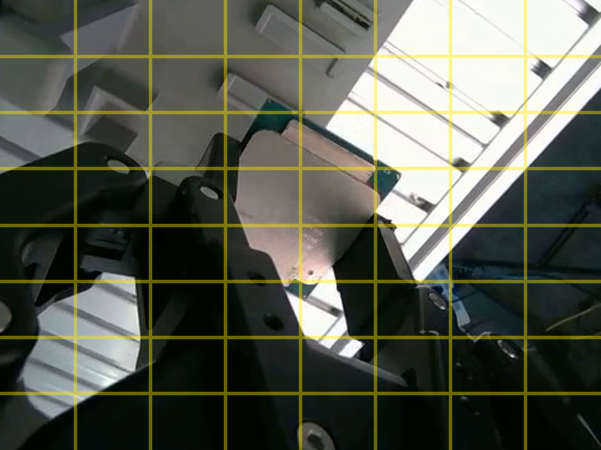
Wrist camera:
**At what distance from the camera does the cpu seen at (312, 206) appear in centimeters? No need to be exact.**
That's 14cm.

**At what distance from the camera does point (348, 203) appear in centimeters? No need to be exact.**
It's 14cm away.

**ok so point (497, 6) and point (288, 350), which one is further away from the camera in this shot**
It would be point (497, 6).

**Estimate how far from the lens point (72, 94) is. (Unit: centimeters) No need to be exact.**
Estimated at 32cm.

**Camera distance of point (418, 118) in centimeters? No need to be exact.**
Close to 35cm.

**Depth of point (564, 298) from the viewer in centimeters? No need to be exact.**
The camera is 144cm from point (564, 298).

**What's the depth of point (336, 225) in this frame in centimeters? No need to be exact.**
Roughly 15cm.

